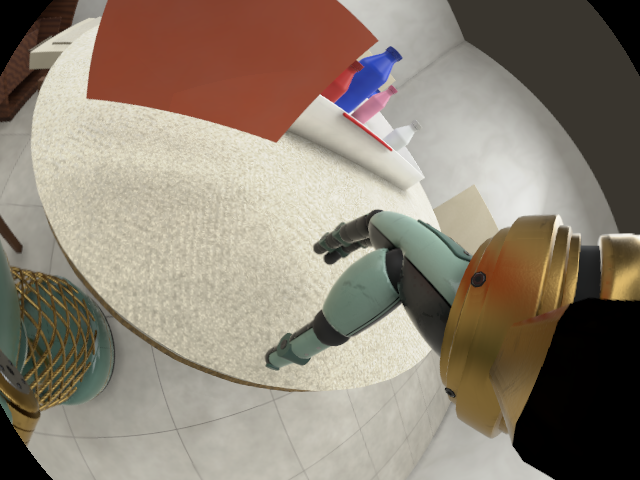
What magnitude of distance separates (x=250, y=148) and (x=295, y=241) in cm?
14.1

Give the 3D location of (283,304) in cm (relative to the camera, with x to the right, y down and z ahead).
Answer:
(-3.4, 6.0, 19.2)

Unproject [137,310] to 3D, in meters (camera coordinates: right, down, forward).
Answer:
(-0.124, 0.048, 0.105)

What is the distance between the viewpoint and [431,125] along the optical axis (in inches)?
95.50

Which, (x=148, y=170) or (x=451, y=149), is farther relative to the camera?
(x=451, y=149)

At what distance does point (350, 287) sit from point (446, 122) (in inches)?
125.70

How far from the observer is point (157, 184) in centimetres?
15.2

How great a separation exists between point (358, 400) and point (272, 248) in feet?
4.258

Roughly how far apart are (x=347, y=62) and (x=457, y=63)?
371.4 centimetres

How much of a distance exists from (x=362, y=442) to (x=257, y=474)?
69.0 centimetres

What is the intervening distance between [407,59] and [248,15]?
3.585m

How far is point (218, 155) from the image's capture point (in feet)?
0.711

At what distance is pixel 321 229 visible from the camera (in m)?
0.283

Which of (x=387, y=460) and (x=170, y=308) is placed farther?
(x=387, y=460)

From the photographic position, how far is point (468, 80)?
76.14 inches

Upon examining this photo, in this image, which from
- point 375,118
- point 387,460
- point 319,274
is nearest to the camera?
point 319,274

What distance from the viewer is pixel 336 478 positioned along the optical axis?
655 millimetres

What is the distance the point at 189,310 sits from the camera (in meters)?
0.132

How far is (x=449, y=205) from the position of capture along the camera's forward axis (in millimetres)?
1672

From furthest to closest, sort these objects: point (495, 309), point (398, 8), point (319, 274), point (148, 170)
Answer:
1. point (398, 8)
2. point (319, 274)
3. point (148, 170)
4. point (495, 309)

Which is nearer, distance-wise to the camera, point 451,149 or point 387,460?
point 387,460

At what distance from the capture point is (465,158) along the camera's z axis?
2.130 meters

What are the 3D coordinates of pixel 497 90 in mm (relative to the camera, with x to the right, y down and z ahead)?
(2337, -1969, 1665)
